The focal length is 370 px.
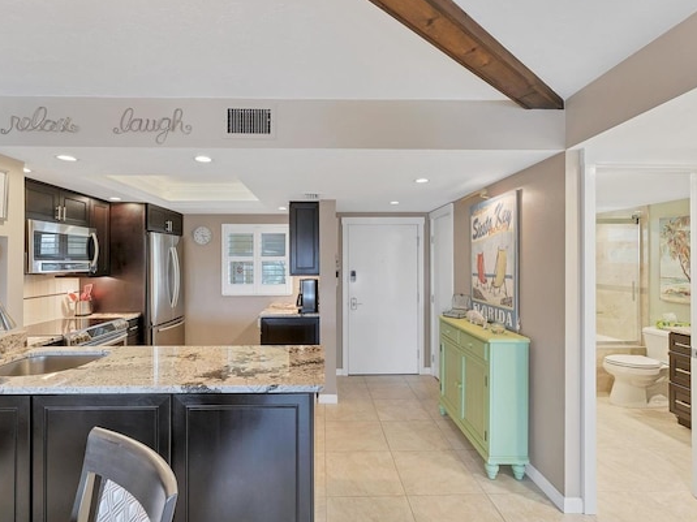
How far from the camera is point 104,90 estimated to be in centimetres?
198

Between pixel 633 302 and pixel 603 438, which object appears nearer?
pixel 603 438

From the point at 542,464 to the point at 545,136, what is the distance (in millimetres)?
2062

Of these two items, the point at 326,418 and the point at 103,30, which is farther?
the point at 326,418

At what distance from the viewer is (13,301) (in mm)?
2261

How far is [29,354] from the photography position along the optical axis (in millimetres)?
2139

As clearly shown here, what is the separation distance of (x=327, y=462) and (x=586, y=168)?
2.60 metres

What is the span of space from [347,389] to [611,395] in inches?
109

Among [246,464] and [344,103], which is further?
[344,103]

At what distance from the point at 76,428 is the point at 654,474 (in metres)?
3.58

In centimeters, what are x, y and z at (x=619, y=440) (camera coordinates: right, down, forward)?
(226, 150, 321)

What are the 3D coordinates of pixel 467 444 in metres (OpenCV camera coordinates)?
(0.96, 1.49, 3.08)

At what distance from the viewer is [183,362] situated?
1.99 m

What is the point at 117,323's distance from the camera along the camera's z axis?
11.7 ft

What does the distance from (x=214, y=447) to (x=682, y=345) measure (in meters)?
3.94

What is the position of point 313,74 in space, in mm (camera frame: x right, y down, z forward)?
(-178, -932, 1860)

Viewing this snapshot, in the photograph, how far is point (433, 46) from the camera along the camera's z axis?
1618mm

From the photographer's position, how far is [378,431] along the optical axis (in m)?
3.28

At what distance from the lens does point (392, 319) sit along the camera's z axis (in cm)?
491

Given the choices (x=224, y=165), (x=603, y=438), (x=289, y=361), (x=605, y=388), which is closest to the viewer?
(x=289, y=361)

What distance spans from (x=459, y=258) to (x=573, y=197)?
1.73m

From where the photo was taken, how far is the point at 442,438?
3.18 m

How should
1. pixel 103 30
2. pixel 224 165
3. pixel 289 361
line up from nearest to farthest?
pixel 103 30 < pixel 289 361 < pixel 224 165
